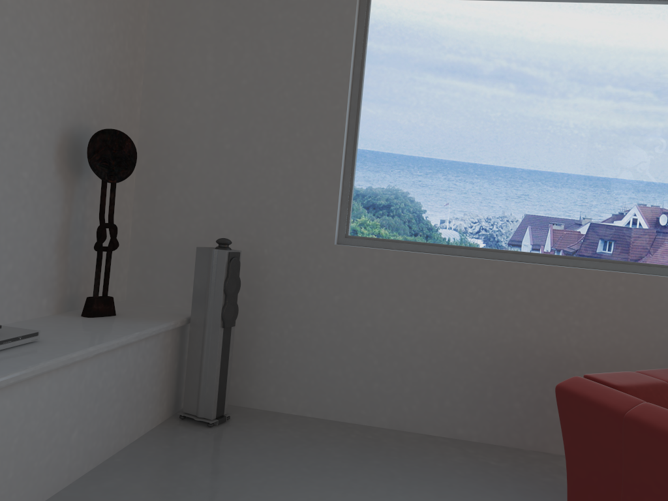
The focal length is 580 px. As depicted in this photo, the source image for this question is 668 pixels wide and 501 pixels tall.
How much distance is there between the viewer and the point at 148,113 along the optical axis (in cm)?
415

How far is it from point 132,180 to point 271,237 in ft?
3.62

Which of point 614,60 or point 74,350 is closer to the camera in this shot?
point 74,350

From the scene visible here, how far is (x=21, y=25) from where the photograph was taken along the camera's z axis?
2942mm

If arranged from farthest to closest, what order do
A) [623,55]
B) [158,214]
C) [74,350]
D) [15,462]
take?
[158,214]
[623,55]
[74,350]
[15,462]

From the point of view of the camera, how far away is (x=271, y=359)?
13.2 ft

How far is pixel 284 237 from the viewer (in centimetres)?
399

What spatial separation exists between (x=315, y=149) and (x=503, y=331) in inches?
68.4

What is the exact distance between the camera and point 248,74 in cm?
401

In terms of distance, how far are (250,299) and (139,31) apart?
2.03 m

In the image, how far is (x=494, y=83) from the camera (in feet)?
12.6

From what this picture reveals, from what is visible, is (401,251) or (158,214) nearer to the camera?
(401,251)

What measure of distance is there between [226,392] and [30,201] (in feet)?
5.34

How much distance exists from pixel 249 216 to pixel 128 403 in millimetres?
1474

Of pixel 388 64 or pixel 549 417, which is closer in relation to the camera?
pixel 549 417

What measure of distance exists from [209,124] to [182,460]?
2.24 metres

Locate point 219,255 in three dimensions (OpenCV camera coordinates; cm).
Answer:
(-71, 3, 360)

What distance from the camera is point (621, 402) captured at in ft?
7.91

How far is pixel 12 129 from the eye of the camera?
9.69ft

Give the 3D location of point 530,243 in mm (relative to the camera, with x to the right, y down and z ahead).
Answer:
(1299, -45, 3833)

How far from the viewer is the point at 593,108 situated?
3.75 metres

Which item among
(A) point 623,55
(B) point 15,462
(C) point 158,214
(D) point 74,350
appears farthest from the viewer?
(C) point 158,214

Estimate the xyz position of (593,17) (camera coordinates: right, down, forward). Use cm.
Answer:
(167, -150, 373)
